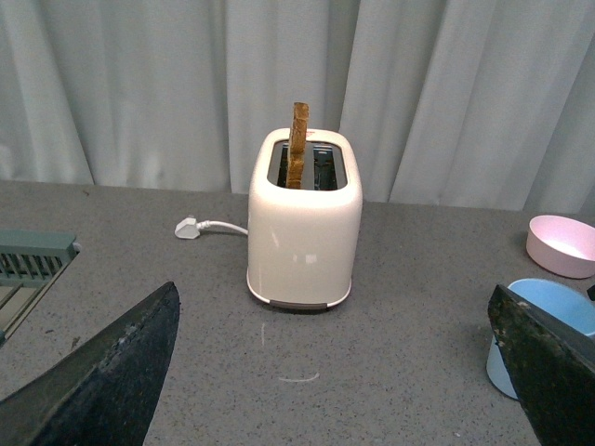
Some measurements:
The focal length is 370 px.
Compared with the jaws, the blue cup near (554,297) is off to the right.
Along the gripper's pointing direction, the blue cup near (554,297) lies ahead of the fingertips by 0.232m.
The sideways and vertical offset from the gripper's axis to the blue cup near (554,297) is 0.273m to the right and 0.201m down.
